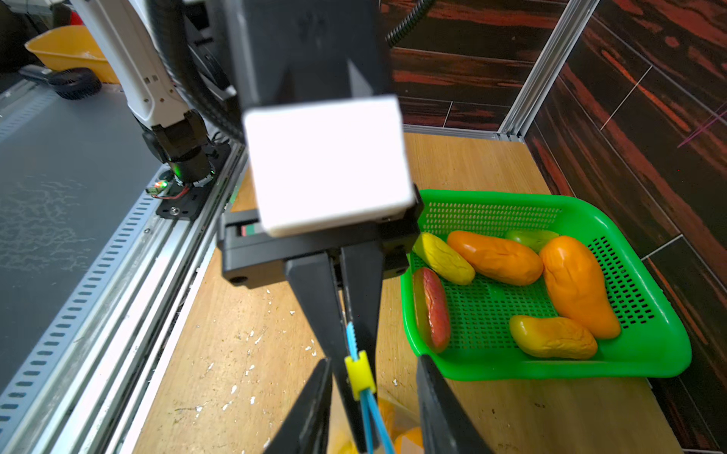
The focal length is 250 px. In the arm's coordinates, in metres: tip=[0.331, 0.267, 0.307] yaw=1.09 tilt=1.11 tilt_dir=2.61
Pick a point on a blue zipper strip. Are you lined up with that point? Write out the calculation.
Blue zipper strip: pixel (351, 335)
Where the gripper would land if it went straight down: (368, 371)
Gap right in the picture ≈ -0.007 m
Gap up in the picture ≈ 0.012 m
Picture right, in the arm's axes = (cos(yaw), sin(yaw)) = (cos(1.09), sin(1.09)) = (0.462, 0.887)
Picture up, in the arm's axes = (-sin(yaw), cos(yaw)) = (-0.887, 0.462)
Move = gap right × picture right + gap up × picture up = -0.007 × (0.462, 0.887) + 0.012 × (-0.887, 0.462) = (-0.014, -0.001) m
Target = tip + move = (0.331, 0.267) + (-0.014, -0.001) = (0.317, 0.266) m
Distance to move = √((-0.014)² + (-0.001)²) = 0.014 m
Lined up (within 0.02 m)? 0.014 < 0.02, so yes
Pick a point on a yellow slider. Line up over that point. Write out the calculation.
Yellow slider: pixel (359, 375)
Where the gripper would land if it went straight down: (368, 371)
Gap right in the picture ≈ -0.004 m
Gap up in the picture ≈ -0.001 m
Picture right, in the arm's axes = (cos(yaw), sin(yaw)) = (cos(1.09), sin(1.09)) = (0.462, 0.887)
Picture up, in the arm's axes = (-sin(yaw), cos(yaw)) = (-0.887, 0.462)
Move = gap right × picture right + gap up × picture up = -0.004 × (0.462, 0.887) + (-0.001) × (-0.887, 0.462) = (-0.001, -0.004) m
Target = tip + move = (0.331, 0.267) + (-0.001, -0.004) = (0.330, 0.263) m
Distance to move = √((-0.001)² + (-0.004)²) = 0.004 m
Lined up before moving (within 0.02 m)? 0.004 < 0.02, so yes
